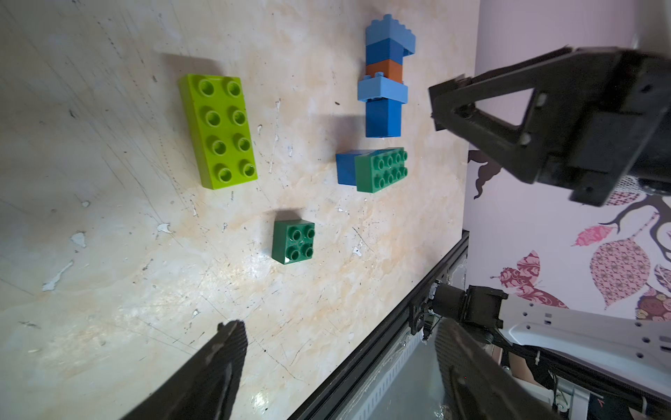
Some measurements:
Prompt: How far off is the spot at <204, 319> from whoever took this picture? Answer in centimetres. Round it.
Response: Its depth is about 17 cm.

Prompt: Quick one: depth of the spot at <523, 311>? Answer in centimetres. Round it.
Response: The spot at <523, 311> sits about 39 cm away.

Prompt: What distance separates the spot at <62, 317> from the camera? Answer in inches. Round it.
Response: 5 in from the camera.

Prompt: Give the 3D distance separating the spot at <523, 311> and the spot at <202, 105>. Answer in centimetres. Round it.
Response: Around 52 cm.

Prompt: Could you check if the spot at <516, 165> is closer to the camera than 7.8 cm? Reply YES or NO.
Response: NO.

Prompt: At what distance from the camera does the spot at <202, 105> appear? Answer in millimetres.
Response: Somewhere near 137 mm.

